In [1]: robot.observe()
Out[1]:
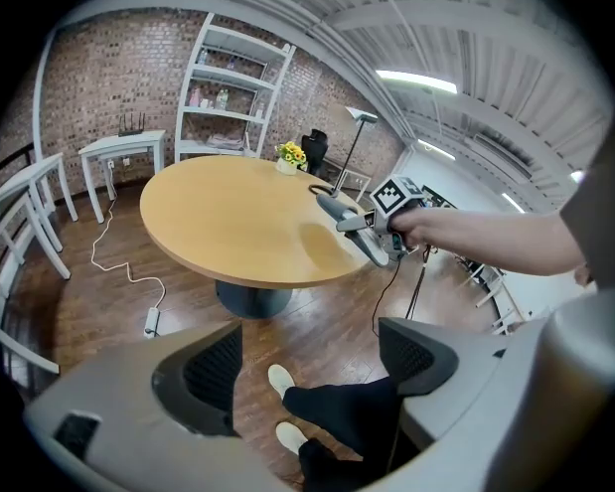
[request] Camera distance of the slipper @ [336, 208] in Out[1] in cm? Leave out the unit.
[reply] 41.9
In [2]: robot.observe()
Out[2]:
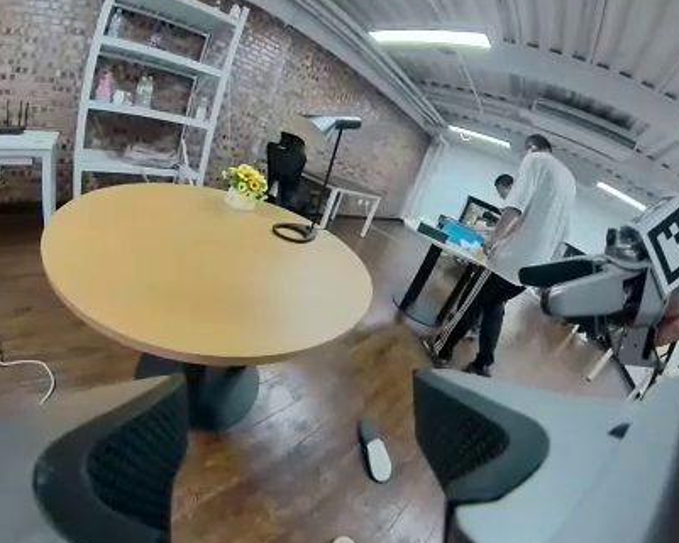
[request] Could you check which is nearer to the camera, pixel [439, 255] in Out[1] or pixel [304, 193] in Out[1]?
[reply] pixel [304, 193] in Out[1]
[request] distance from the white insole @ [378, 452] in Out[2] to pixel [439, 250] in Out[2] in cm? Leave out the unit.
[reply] 175.3
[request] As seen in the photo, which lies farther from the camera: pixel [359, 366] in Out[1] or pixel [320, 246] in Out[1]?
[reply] pixel [359, 366] in Out[1]
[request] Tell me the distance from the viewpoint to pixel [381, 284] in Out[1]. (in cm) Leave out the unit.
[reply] 164.5
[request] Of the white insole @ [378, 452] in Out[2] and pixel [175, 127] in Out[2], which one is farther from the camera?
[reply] pixel [175, 127] in Out[2]
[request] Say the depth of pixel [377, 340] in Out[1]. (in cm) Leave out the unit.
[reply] 107.9
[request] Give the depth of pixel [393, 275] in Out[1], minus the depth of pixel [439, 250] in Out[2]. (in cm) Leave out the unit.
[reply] -43.6
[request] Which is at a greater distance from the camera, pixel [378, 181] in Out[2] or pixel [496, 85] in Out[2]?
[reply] pixel [378, 181] in Out[2]
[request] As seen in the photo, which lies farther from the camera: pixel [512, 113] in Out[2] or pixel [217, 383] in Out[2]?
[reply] pixel [512, 113] in Out[2]
